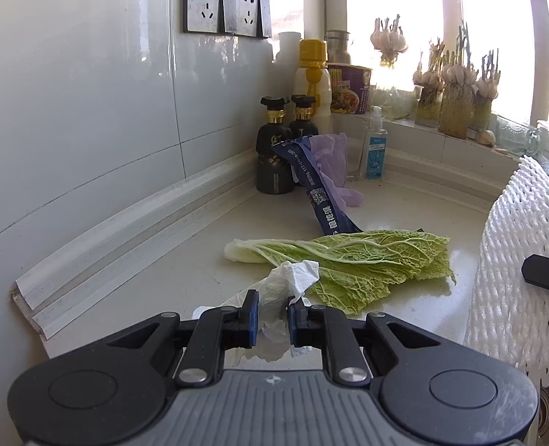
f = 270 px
Query: I'd like to know which is nearer the camera: the small sanitiser bottle at pixel 375,149 or the green cabbage leaf at pixel 354,262.
Result: The green cabbage leaf.
Query: I'd like to know which is nearer the camera: the dark blue wrapper strip at pixel 319,193 or the purple plastic bag at pixel 332,167.
Result: The dark blue wrapper strip.
Query: I'd like to know which is nearer the camera: the pale counter at pixel 187,273 or the yellow-capped container at pixel 312,81.
Result: The pale counter.
Query: I'd like to know which is nearer the camera: the surface at 311,333 or the crumpled white tissue at pixel 280,289.
Result: The surface at 311,333.
Query: I'd like to know which is nearer the camera: the surface at 304,91 or the surface at 161,169.
Result: The surface at 161,169.
Query: I'd like to know which is nearer the camera: the surface at 65,305 or the surface at 218,69.
Result: The surface at 65,305.
